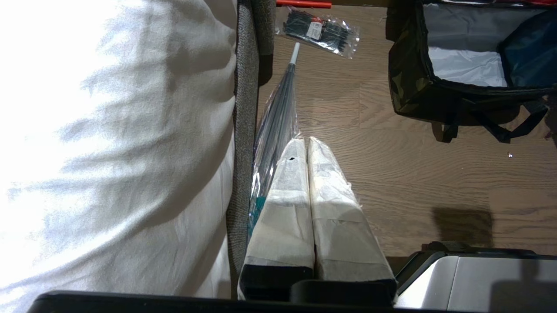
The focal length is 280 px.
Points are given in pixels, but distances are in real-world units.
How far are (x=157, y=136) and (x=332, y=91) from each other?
63.2 centimetres

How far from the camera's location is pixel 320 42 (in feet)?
2.561

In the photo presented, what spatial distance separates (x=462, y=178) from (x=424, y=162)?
3.84 inches

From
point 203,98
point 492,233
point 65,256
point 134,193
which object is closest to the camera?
point 65,256

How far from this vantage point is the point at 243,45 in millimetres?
441

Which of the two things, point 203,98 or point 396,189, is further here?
point 396,189

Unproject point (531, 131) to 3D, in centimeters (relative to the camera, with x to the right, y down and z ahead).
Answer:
(64.2, -7.4, 70.8)

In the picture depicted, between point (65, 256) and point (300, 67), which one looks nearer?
point (65, 256)

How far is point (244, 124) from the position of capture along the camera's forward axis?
0.464m

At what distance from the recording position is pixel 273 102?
73.6 cm

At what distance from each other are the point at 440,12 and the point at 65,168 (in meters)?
0.776

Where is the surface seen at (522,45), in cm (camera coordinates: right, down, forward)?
(59.6, -28.1, 68.2)

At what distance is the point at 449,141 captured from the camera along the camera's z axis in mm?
711

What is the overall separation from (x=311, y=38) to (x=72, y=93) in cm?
73.4

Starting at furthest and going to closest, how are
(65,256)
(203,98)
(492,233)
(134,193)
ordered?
(492,233) > (203,98) > (134,193) > (65,256)

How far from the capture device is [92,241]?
14.7 centimetres

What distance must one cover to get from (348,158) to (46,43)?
0.646m

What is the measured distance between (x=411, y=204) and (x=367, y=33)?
1.559 ft

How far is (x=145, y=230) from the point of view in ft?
0.584

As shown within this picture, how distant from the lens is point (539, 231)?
663mm

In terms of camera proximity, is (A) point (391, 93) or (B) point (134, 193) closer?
(B) point (134, 193)

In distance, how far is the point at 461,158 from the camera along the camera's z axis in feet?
2.306

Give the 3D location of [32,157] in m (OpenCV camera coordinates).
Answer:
(-0.115, -0.002, 0.133)
